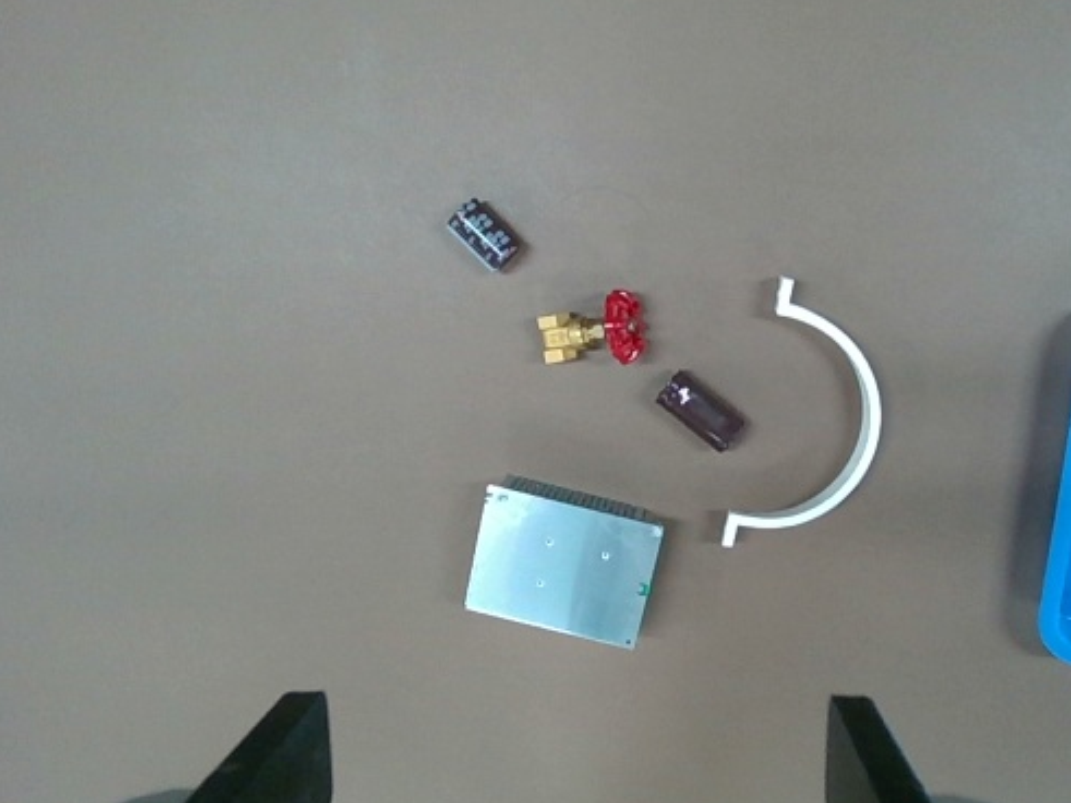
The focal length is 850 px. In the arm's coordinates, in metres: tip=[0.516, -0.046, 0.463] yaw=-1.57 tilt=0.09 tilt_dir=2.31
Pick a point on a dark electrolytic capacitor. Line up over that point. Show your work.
Dark electrolytic capacitor: pixel (690, 400)
Where the gripper would land: (657, 413)
Offset right in the image ≈ 0.024 m
Offset up in the image ≈ 0.013 m
Image right, in the arm's axes = (cos(yaw), sin(yaw)) = (cos(-1.57), sin(-1.57)) = (0.001, -1.000)
Image up, in the arm's axes = (-sin(yaw), cos(yaw)) = (1.000, 0.001)
Move = offset right * image right + offset up * image up = 0.024 * (0.001, -1.000) + 0.013 * (1.000, 0.001) = (0.013, -0.024) m
New position = tip + move = (0.516, -0.046) + (0.013, -0.024) = (0.529, -0.070) m
Distance to move = sqrt(0.013^2 + (-0.024)^2) = 0.027 m
Already lined up (within 0.02 m)? 0.027 >= 0.02, so no
